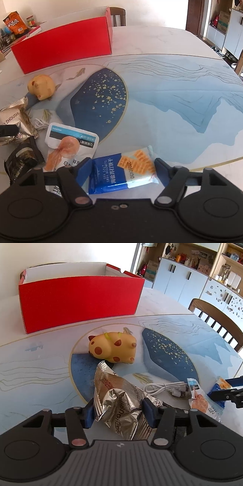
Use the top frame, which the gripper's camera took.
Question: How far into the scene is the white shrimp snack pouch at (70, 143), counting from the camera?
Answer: The white shrimp snack pouch at (70, 143) sits about 0.169 m away.

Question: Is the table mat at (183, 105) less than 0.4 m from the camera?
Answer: yes

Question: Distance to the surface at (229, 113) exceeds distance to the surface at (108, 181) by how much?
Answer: The gap is 0.076 m.

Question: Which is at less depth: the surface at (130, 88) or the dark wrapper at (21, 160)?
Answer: That's the dark wrapper at (21, 160).

